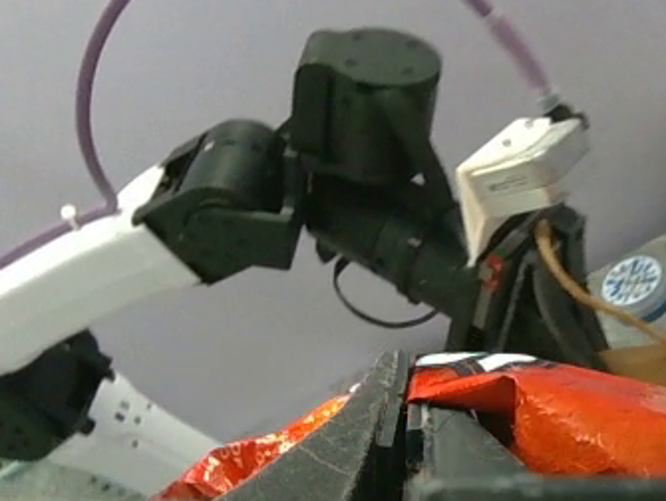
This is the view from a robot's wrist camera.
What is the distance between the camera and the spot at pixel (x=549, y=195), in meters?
0.334

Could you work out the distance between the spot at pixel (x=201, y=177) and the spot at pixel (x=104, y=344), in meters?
0.607

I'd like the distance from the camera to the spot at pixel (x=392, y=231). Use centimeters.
41.0

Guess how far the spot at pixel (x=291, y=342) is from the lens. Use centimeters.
96.8

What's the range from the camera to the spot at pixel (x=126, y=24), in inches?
28.9

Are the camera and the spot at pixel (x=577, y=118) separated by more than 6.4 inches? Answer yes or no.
yes

